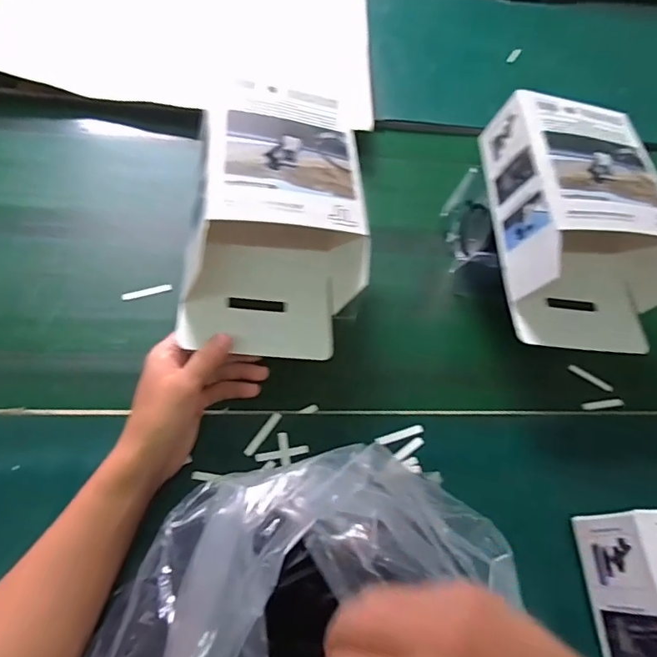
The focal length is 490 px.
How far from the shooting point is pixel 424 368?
582 millimetres

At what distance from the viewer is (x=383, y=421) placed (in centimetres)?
47.6

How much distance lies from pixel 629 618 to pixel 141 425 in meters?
0.40

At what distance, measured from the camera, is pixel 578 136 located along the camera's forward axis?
51.1cm

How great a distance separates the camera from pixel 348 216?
41.0 cm

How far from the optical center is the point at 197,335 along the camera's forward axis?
401 millimetres

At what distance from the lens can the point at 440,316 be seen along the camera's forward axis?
584mm

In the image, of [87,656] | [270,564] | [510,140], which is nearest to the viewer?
[270,564]

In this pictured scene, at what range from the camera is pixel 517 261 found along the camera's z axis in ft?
1.63

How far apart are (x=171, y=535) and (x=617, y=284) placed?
476mm

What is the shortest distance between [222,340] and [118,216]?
289 mm

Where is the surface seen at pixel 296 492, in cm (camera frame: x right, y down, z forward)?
(-1.9, 9.2, 27.9)

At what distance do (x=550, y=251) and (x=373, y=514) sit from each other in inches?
11.09

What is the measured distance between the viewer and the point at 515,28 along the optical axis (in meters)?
0.82

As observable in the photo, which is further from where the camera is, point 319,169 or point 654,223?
point 654,223

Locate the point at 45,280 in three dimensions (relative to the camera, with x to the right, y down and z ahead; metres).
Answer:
(-0.289, -0.049, 0.473)

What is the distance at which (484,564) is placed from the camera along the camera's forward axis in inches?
13.59

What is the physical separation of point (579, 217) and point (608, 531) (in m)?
0.26

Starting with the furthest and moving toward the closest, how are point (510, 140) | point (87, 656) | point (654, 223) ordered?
point (510, 140), point (654, 223), point (87, 656)

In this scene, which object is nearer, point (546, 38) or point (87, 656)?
point (87, 656)

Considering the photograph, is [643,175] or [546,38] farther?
[546,38]

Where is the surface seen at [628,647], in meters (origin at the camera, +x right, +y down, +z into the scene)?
(0.224, 0.242, 0.405)

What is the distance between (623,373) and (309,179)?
28.03 inches
